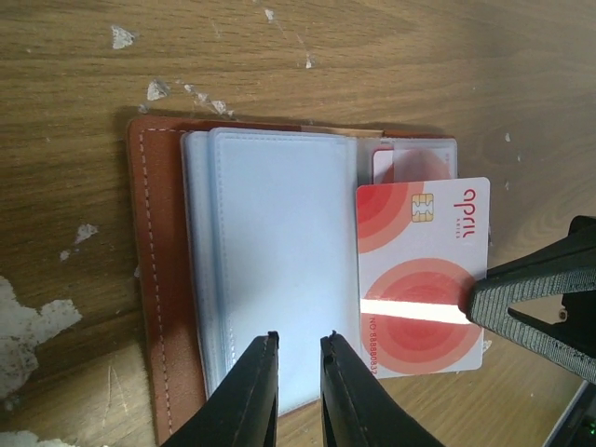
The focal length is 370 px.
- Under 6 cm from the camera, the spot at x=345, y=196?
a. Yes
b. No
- b. No
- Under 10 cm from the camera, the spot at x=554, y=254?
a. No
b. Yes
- a. No
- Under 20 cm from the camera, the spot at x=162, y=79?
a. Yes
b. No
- a. Yes
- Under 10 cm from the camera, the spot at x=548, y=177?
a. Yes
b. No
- b. No
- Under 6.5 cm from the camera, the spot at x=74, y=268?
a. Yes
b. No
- b. No
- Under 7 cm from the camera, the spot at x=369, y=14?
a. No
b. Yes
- a. No
